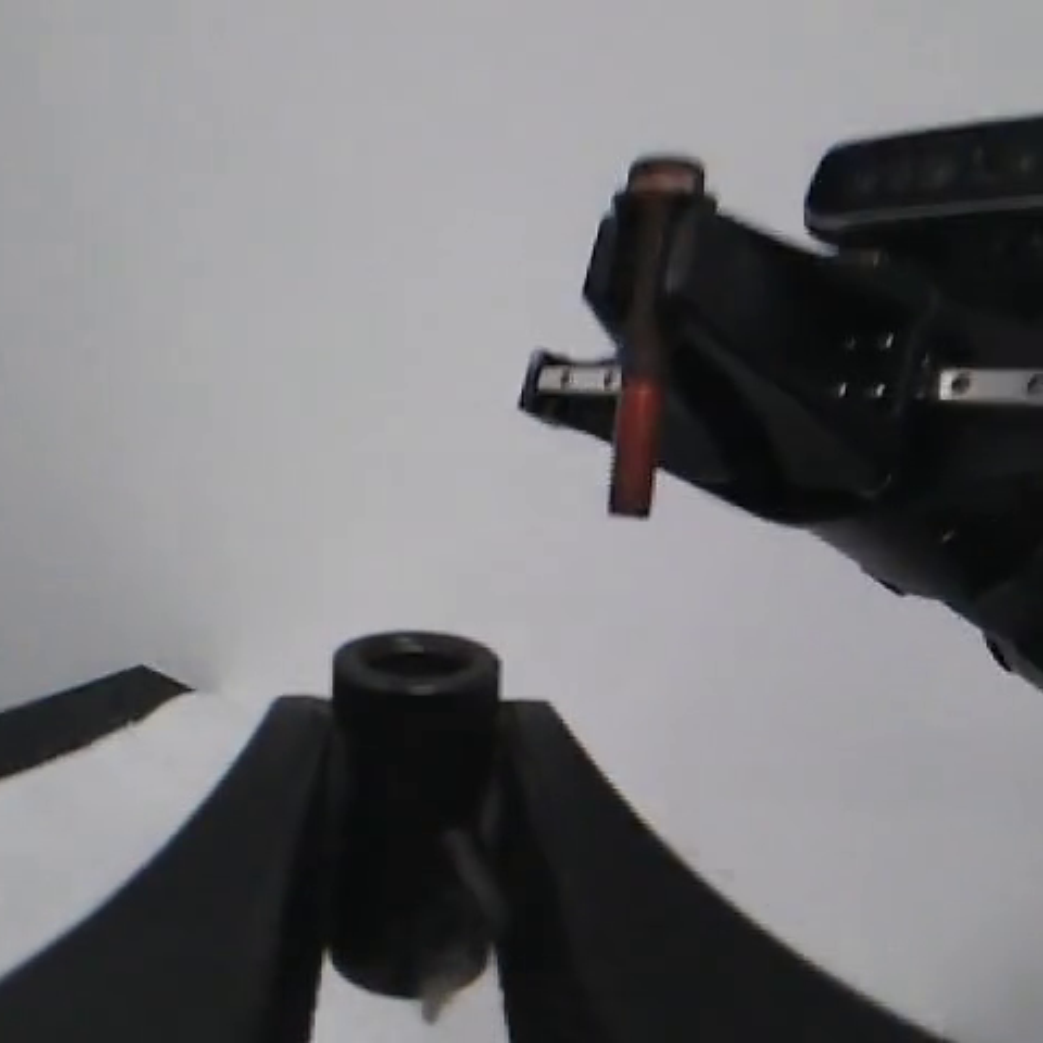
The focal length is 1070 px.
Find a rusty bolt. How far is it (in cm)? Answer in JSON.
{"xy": [637, 368], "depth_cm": 22.7}
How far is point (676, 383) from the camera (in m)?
0.250
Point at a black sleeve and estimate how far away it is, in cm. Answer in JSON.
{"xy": [416, 839], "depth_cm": 10.9}
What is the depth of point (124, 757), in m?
0.764
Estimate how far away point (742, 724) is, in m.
0.669
